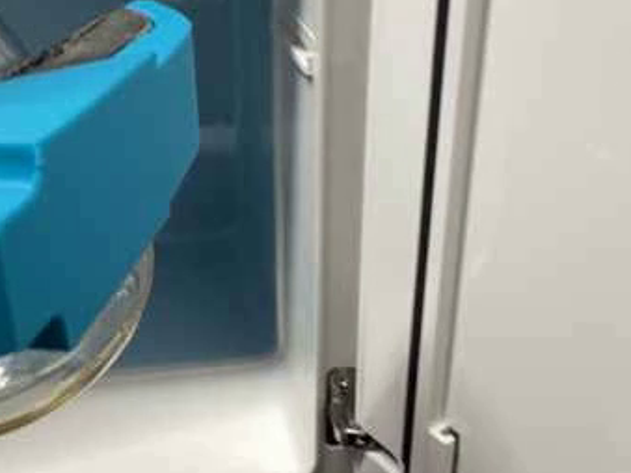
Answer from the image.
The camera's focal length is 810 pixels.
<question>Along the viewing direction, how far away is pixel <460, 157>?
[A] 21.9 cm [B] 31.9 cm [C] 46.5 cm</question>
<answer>A</answer>
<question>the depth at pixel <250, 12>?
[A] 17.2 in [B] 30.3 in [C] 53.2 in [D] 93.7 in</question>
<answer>A</answer>
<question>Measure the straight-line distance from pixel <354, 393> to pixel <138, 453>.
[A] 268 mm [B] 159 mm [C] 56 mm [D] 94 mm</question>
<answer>D</answer>
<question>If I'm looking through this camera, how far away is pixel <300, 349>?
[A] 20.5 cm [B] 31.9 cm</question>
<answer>B</answer>
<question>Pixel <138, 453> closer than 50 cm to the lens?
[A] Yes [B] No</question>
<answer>A</answer>
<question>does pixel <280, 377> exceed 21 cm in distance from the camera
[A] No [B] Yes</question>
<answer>B</answer>
